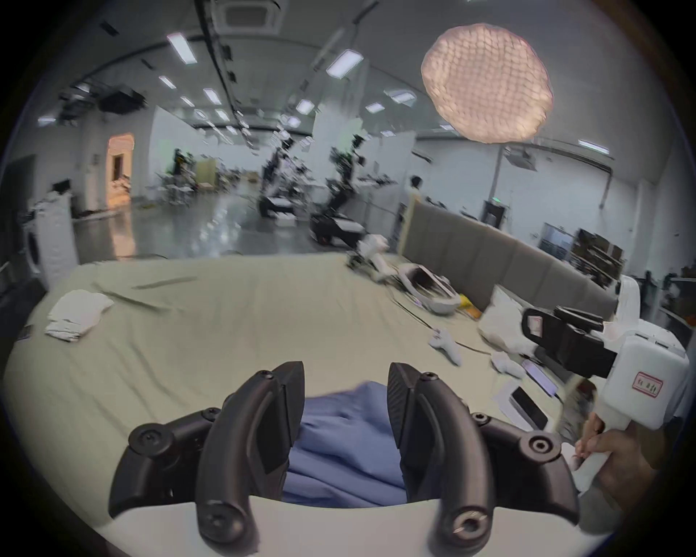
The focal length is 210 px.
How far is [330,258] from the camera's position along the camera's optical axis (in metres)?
0.98

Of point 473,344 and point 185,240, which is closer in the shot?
point 473,344

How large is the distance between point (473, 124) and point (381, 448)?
152.5cm

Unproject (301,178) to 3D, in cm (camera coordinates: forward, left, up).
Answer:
(340.1, 84.8, 184.5)

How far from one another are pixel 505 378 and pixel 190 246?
2794mm

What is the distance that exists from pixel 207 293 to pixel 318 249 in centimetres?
198.6

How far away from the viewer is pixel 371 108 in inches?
197.96

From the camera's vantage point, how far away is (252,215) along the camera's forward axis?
3507 millimetres

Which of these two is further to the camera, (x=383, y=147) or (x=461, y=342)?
(x=383, y=147)

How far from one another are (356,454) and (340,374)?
17.4 centimetres

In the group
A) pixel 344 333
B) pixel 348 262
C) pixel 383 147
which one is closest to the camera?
pixel 344 333

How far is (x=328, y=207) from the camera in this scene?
262.0 cm

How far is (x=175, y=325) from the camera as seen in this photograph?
0.38m

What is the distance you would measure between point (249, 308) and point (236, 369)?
0.21m

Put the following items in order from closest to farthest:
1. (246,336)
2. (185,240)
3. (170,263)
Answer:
1. (246,336)
2. (170,263)
3. (185,240)

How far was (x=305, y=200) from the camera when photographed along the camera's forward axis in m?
3.99

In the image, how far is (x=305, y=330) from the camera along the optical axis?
49.9cm

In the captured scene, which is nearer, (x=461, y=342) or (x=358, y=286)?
(x=461, y=342)

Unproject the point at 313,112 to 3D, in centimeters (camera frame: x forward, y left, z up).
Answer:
(512.2, 110.8, 535.5)

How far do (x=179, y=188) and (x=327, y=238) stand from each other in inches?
174.45

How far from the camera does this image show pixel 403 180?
2486mm

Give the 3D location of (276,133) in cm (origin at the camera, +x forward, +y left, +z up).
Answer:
(511.7, 224.0, 453.5)

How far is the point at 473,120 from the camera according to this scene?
2.745 ft
